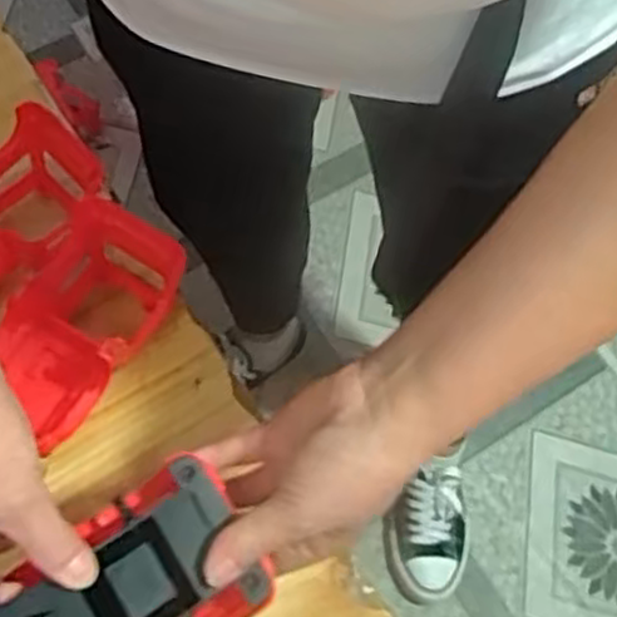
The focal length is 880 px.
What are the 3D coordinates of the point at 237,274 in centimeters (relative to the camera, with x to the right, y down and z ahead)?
(-9.0, -4.5, 109.7)

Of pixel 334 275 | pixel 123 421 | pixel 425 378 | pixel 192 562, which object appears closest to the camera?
pixel 425 378

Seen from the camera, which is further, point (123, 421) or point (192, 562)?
point (123, 421)

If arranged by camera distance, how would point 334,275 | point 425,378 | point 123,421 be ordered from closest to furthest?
point 425,378
point 123,421
point 334,275

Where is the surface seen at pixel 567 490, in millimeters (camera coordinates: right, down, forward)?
(331, 230, 1188)

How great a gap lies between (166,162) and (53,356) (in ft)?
1.935

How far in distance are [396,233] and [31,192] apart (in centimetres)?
27.6

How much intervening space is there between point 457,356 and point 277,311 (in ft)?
2.427

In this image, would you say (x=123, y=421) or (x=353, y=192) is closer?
(x=123, y=421)

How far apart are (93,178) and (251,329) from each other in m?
0.529

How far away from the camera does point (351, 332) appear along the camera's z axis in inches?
48.86

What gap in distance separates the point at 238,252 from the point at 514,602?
0.542m

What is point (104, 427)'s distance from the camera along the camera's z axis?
1.943 feet

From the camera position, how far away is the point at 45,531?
1.243 ft

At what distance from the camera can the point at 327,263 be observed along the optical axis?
50.33 inches

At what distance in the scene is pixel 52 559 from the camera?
0.384m

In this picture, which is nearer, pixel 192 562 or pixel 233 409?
pixel 192 562

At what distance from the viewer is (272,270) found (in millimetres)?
1096

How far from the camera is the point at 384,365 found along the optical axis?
0.387 metres

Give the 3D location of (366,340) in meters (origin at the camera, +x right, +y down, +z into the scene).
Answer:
(0.079, 0.041, 1.232)

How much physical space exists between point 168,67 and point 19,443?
0.828 metres

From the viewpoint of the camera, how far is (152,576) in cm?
41.1

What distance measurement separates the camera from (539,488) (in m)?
1.182
